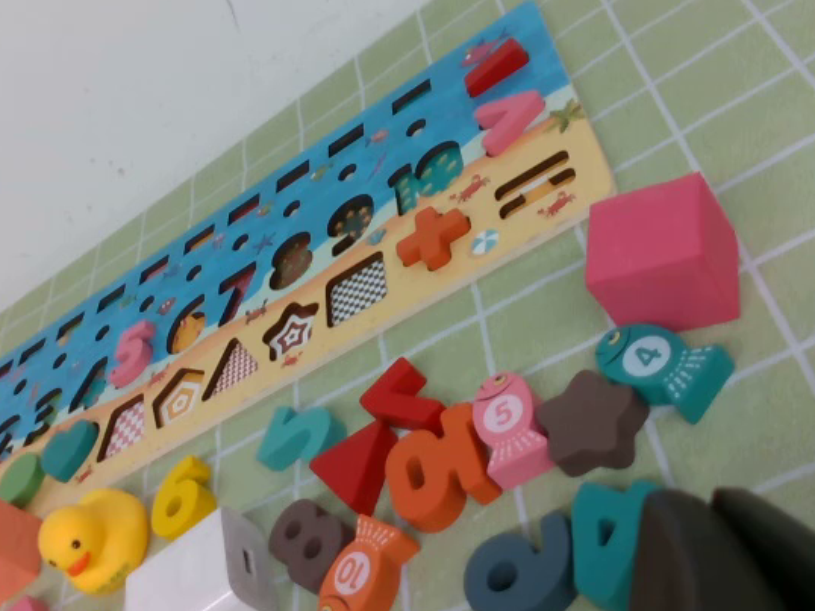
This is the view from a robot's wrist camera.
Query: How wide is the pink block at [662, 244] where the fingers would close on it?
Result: 5.5 cm.
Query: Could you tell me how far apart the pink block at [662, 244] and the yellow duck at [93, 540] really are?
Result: 27.7 cm.
